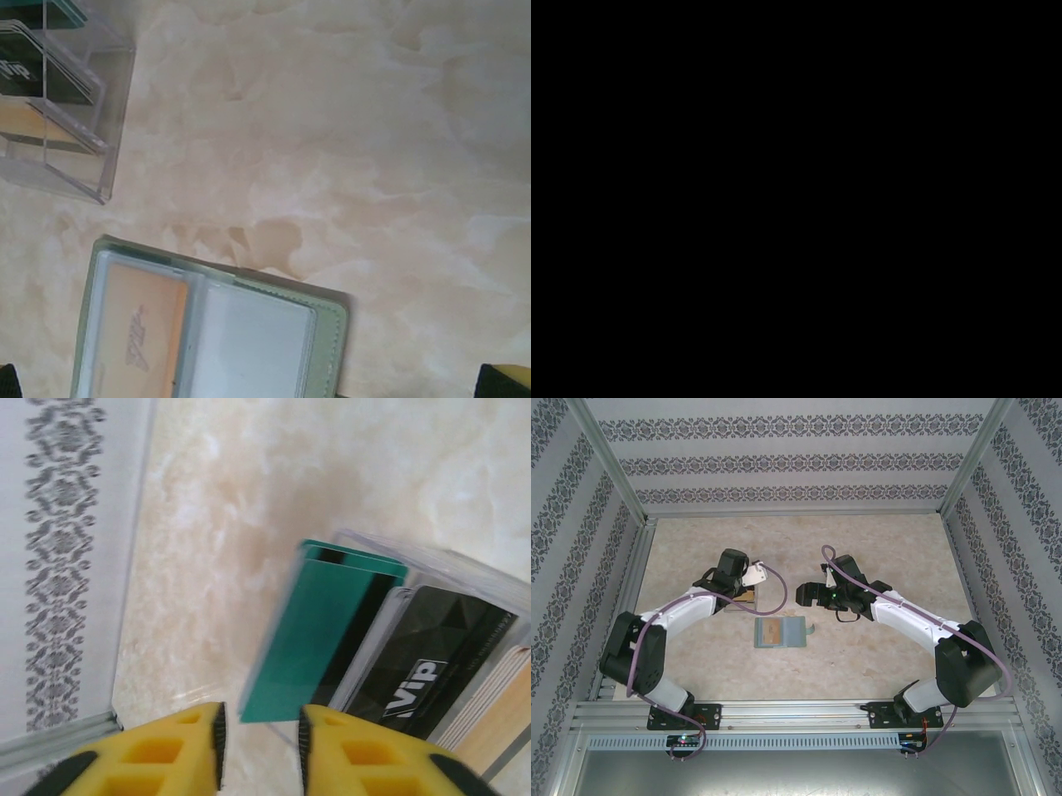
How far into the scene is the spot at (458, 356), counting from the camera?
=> 181 mm
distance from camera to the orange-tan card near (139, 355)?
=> 243 mm
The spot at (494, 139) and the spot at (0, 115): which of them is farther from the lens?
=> The spot at (0, 115)
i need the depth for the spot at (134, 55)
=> 277 mm
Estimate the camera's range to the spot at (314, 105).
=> 218 mm
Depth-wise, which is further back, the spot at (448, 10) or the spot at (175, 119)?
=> The spot at (175, 119)
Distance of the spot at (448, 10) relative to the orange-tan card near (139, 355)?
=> 218 mm
